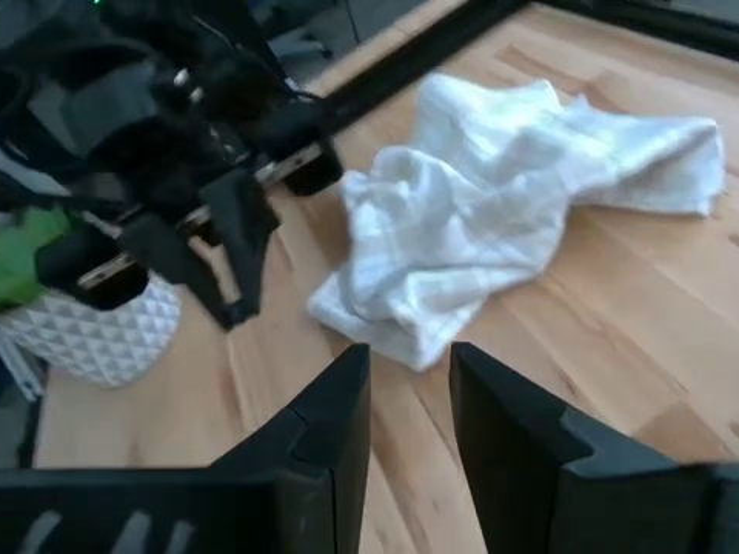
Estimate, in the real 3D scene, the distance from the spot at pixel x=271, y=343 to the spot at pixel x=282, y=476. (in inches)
16.4 in

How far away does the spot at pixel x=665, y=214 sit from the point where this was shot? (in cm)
35.2 cm

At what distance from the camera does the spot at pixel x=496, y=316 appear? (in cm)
36.2 cm

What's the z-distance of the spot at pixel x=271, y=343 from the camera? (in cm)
44.5 cm

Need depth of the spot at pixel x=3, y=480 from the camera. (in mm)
35 mm

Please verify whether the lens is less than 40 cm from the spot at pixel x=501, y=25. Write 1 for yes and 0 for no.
0

